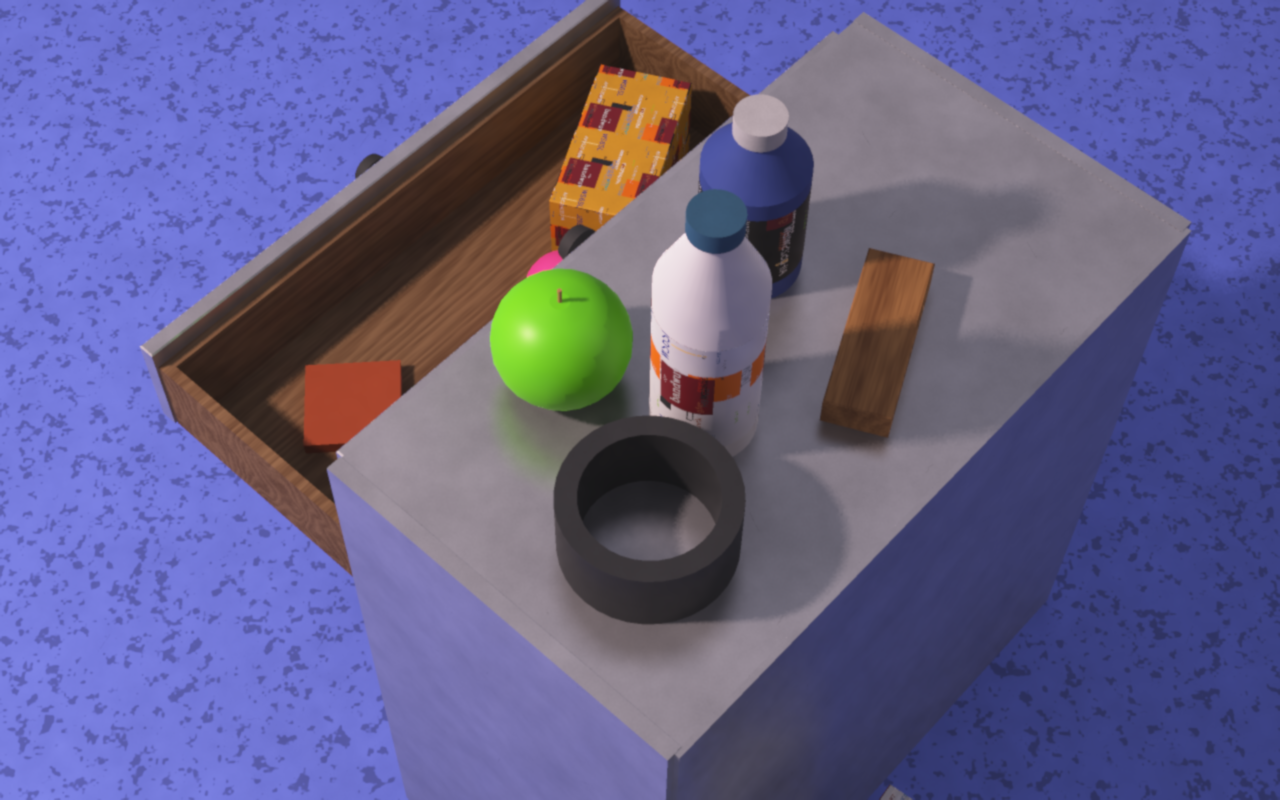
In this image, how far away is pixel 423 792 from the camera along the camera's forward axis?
1.451m

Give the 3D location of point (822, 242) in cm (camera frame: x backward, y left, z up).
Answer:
(-118.6, -10.9, 9.4)

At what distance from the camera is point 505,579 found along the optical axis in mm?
1061

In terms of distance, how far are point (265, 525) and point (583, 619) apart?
2.117 feet

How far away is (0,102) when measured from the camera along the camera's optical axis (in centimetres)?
187.8

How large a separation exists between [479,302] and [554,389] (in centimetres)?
32.8

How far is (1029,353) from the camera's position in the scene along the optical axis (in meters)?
1.144

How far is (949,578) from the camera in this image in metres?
1.254

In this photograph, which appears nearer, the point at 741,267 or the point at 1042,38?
the point at 741,267

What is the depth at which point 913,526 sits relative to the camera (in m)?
1.097

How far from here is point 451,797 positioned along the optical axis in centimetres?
139.8

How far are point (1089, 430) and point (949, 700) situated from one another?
11.88 inches

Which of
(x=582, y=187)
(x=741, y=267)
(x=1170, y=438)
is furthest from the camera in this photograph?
(x=1170, y=438)

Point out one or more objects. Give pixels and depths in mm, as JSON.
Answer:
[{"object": "block", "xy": [877, 343], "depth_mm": 1121}]

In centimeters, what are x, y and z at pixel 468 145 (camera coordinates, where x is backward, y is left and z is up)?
(-139.6, 12.1, 17.9)

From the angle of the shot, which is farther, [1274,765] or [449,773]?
[1274,765]

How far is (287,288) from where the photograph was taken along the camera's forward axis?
4.352 feet

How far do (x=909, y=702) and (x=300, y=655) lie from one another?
488mm
